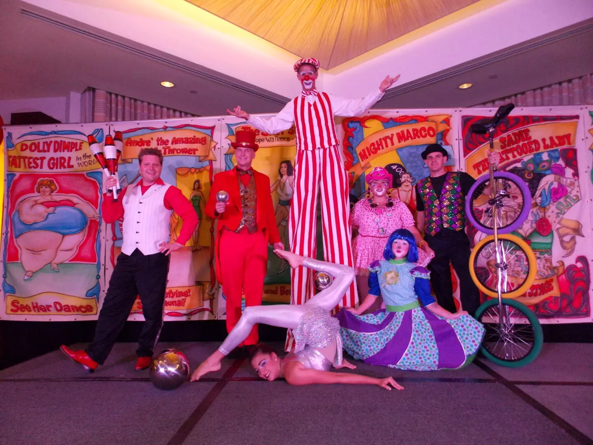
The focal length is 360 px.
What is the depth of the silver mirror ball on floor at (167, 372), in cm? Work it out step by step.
Endpoints: (169, 349), (169, 390)
Physical size ≈ 28.4 cm
Size in the image = 390 − 349 = 41 px
Depth = focal length × physical size ÷ size in the image = 360 × 28.4 ÷ 41 = 249.4 cm
